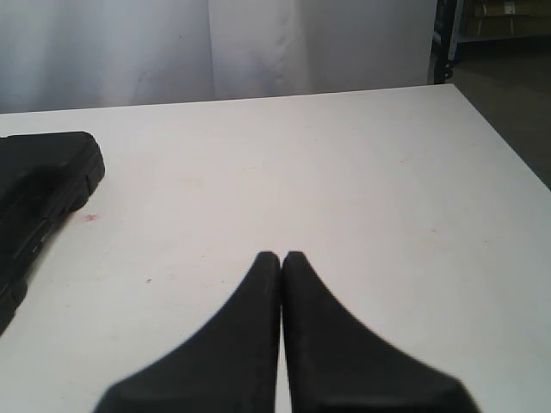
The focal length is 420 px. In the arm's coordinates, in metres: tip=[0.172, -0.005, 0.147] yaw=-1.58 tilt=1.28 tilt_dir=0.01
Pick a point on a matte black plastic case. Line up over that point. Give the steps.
Matte black plastic case: at (50, 171)
Where the gripper would land: below the image
Offset right in the image ≈ -0.235 m
Offset up in the image ≈ 0.281 m
Image right, in the arm's axes = (cos(yaw), sin(yaw)) = (cos(-1.58), sin(-1.58)) = (-0.009, -1.000)
Image up, in the arm's axes = (-sin(yaw), cos(yaw)) = (1.000, -0.009)
Move = offset right · image right + offset up · image up = -0.235 · (-0.009, -1.000) + 0.281 · (1.000, -0.009) = (0.283, 0.232) m
Target = tip + move = (0.172, -0.005) + (0.283, 0.232) = (0.455, 0.227) m
Distance to move = √(0.283² + 0.232²) = 0.366 m
Lined up before the move (within 0.02 m)? 0.366 ≥ 0.02, so no
